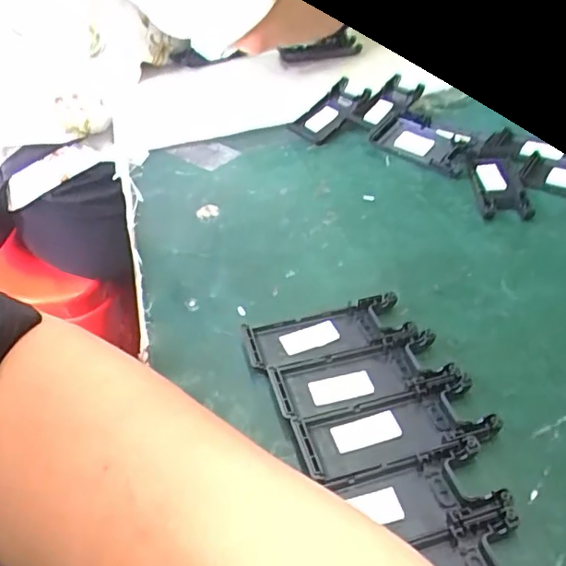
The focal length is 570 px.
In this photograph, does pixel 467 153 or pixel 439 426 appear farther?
pixel 467 153

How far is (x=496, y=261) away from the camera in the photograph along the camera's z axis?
0.40m

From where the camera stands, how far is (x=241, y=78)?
0.72m

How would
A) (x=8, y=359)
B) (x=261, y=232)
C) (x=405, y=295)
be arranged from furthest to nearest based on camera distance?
(x=261, y=232) > (x=405, y=295) > (x=8, y=359)

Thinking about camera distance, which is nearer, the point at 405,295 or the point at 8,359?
the point at 8,359

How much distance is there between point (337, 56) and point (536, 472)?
51.5cm

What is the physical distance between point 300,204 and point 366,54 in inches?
10.60

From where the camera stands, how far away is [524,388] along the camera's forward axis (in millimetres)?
323

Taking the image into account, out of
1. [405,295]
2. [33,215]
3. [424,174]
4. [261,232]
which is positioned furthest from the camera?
[33,215]

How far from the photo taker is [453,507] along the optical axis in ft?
0.89

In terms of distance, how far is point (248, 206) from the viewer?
46.5 cm

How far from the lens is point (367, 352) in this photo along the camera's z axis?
345 millimetres

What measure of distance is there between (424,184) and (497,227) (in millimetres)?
79

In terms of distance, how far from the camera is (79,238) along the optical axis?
765 mm

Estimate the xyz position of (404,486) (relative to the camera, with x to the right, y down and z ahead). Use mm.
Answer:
(60, 101, 282)

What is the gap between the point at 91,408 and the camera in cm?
24.7

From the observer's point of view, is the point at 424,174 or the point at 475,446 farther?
the point at 424,174

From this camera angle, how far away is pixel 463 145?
1.642 feet

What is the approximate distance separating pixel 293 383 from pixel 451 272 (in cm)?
14.0

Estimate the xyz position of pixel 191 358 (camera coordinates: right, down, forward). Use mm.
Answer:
(-58, 48, 362)

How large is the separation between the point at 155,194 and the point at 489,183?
0.950ft

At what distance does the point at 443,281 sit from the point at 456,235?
52mm

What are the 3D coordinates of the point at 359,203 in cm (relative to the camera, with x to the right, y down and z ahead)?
(6.3, -6.5, 46.7)
